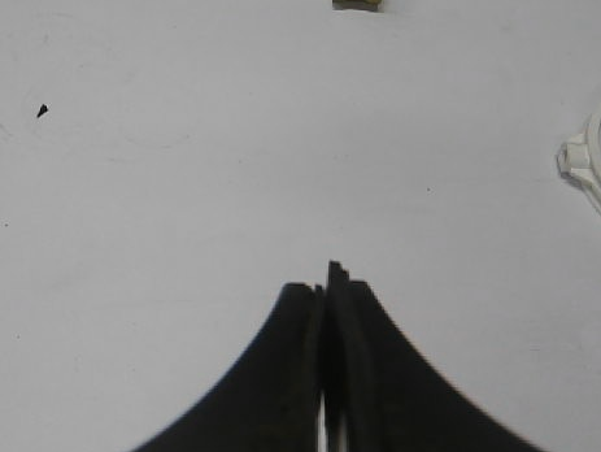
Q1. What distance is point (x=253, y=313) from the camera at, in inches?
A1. I'd say 12.8 inches.

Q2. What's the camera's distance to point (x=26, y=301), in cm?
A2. 32.2 centimeters or so.

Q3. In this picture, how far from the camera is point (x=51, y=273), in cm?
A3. 33.0 centimeters or so.

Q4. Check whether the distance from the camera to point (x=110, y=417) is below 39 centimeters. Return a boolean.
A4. true

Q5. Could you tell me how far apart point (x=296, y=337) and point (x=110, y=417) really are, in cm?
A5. Straight line: 22.5 centimeters.

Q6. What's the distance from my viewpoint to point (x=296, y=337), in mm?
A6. Point (x=296, y=337) sits about 102 millimeters away.

